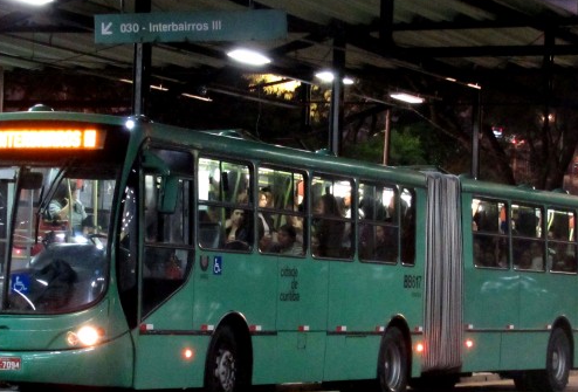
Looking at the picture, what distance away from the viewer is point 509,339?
23.7 m

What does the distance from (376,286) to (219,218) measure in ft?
13.7

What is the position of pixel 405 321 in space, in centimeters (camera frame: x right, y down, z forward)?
(162, 175, 2079)

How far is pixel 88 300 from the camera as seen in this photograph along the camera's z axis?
14768 millimetres

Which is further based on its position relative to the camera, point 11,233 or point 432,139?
point 432,139

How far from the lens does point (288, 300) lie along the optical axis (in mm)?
17939

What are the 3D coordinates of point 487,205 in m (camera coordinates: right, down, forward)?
(3.11, 0.15, 23.40)

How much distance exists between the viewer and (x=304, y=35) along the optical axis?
28.2 meters

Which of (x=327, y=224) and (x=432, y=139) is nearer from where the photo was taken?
(x=327, y=224)

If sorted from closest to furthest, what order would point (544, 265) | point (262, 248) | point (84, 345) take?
point (84, 345)
point (262, 248)
point (544, 265)

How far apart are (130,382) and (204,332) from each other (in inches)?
55.6

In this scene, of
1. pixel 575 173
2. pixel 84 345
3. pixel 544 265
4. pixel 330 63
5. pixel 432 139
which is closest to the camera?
pixel 84 345

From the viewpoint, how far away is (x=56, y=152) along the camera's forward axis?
50.1ft

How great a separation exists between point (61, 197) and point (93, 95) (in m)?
23.4

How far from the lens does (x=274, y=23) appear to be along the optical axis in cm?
1942

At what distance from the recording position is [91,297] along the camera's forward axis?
582 inches

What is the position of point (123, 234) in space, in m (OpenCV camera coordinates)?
(-1.67, 0.39, 15.03)

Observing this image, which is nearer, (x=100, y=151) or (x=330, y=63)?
(x=100, y=151)

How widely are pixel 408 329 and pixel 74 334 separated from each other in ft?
24.0

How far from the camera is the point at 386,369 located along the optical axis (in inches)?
801

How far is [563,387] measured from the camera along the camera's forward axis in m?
25.2

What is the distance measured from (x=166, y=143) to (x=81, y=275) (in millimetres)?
1762

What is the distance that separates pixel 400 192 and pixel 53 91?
18.2 metres
